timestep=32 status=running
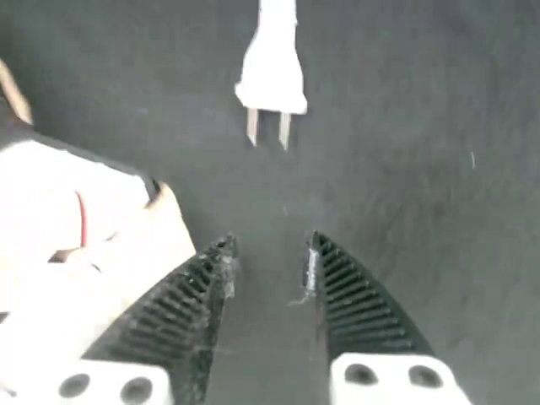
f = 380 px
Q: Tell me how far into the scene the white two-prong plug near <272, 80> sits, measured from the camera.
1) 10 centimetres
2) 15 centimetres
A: 2
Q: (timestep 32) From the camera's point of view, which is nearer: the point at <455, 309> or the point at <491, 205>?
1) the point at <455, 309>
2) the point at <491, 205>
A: 2
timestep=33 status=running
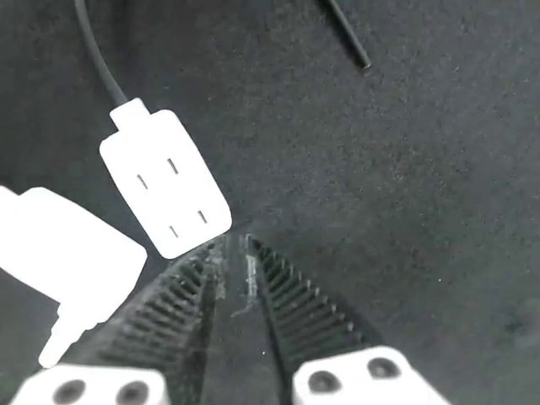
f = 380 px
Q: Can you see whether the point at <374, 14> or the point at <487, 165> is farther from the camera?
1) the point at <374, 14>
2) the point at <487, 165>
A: 2
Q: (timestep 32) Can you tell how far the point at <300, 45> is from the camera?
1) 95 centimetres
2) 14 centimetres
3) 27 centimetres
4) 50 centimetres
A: 2
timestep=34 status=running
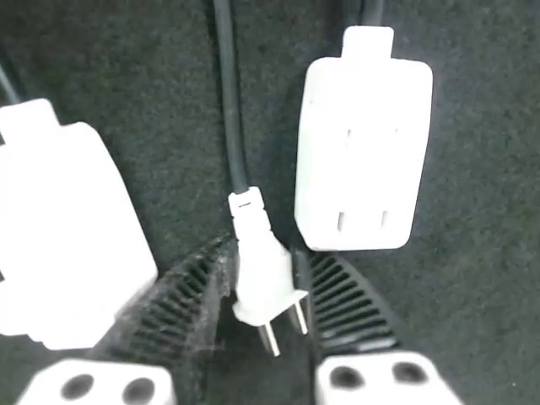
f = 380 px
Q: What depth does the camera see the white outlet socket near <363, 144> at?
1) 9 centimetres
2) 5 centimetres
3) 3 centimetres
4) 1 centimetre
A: 1
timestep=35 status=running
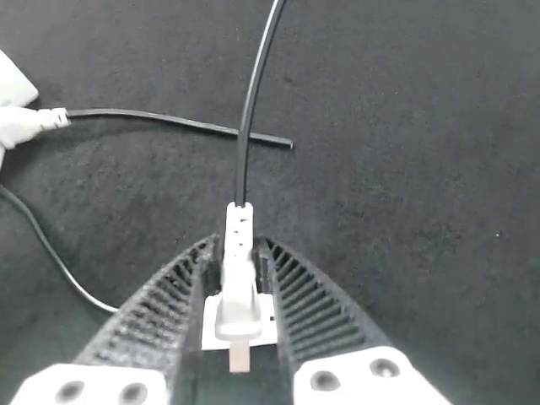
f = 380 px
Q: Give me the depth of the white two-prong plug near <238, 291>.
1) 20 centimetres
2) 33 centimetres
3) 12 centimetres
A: 3
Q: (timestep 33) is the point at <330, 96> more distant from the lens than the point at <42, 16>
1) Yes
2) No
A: 1
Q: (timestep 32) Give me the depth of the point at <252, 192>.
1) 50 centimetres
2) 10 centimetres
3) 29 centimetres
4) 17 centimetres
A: 4
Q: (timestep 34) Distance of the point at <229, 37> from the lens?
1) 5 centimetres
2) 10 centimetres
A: 2
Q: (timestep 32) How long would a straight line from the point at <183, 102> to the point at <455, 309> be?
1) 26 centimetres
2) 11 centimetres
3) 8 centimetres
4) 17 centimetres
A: 4
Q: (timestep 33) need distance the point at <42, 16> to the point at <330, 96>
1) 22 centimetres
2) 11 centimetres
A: 2
